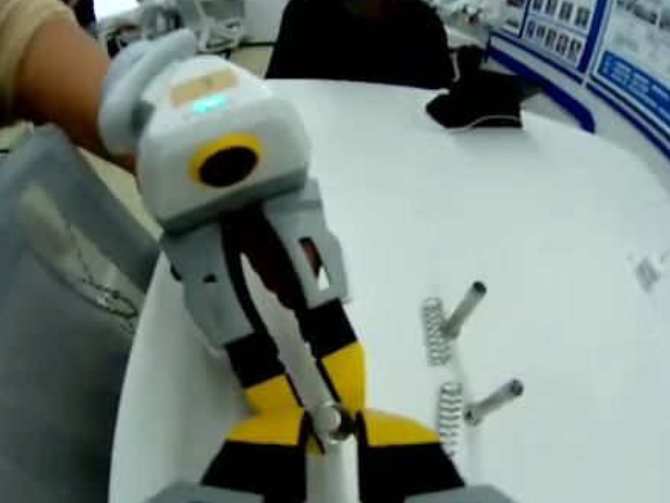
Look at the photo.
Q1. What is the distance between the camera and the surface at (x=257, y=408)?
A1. 13.2 cm.

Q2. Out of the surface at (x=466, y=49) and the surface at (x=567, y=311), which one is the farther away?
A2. The surface at (x=466, y=49).

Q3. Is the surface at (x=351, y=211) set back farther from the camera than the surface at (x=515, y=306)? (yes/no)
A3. Yes.

